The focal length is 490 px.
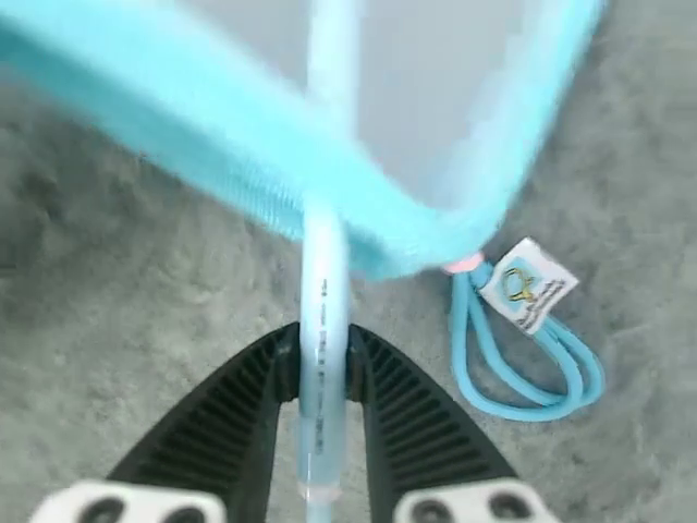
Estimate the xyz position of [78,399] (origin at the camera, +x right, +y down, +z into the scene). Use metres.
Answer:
(-0.110, 0.054, 0.194)

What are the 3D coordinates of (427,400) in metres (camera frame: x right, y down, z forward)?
(0.014, 0.029, 0.102)

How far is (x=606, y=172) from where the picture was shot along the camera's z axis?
0.633 feet

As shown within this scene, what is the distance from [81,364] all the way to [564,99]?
210mm

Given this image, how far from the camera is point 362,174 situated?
4.29 inches

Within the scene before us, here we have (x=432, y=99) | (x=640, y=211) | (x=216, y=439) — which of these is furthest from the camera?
(x=640, y=211)

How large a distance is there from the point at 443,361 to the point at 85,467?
0.503ft

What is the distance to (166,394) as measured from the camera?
0.197 meters

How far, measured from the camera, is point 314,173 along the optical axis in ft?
0.348

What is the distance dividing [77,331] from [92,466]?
59 mm

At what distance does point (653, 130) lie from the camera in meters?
0.191

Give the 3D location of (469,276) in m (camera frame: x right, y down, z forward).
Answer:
(0.044, 0.006, 0.193)

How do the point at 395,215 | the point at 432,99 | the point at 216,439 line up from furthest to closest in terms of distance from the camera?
the point at 432,99 → the point at 395,215 → the point at 216,439

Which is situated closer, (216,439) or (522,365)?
(216,439)

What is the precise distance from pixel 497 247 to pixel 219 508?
15.1 cm

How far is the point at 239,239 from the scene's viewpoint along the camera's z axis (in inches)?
7.28

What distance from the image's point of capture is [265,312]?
192mm

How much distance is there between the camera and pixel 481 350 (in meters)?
0.204

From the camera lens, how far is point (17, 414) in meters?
0.193

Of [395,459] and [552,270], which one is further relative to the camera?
[552,270]

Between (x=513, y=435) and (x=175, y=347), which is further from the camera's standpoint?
(x=513, y=435)

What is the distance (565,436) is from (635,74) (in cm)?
15.2
